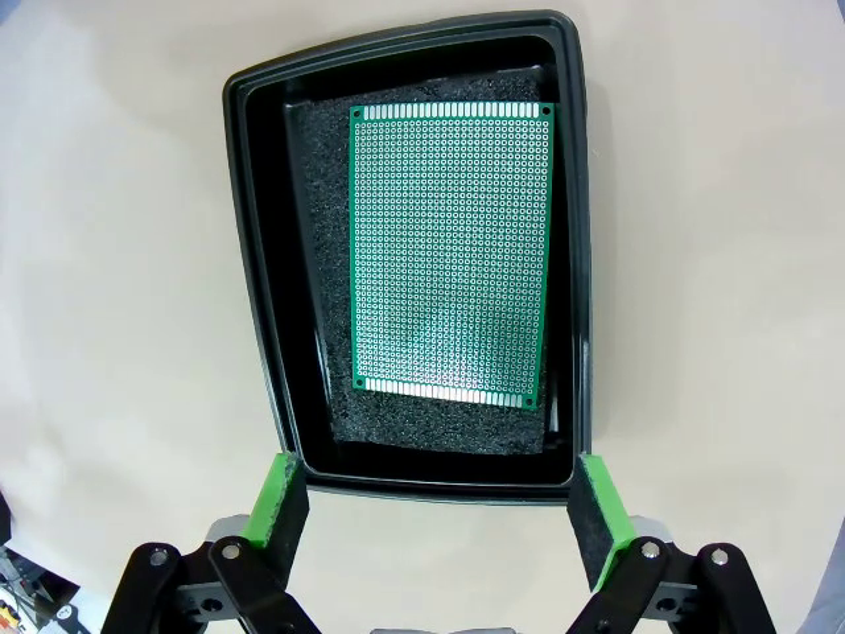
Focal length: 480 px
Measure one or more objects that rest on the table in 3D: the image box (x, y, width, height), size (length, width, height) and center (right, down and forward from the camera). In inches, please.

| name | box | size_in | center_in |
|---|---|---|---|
| black plastic tray | [223, 11, 369, 491] | [7.5, 5.4, 1.3] | [-0.1, -0.6, 7.4] |

